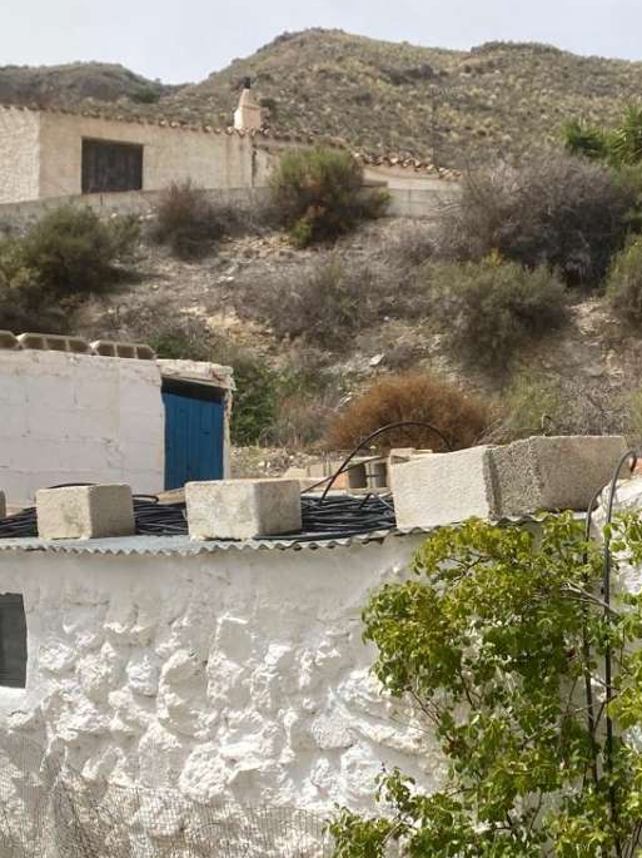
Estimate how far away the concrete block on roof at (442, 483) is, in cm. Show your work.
Edges: (391, 497), (493, 481)
True span ≈ 32.8 cm
Span in pixels = √((493 − 391)² + (497 − 481)²) = 103 px
Focal length ≈ 1330 px
Depth = focal length × true span ÷ span in pixels = 1330 × 32.8 ÷ 103 = 423.5 cm
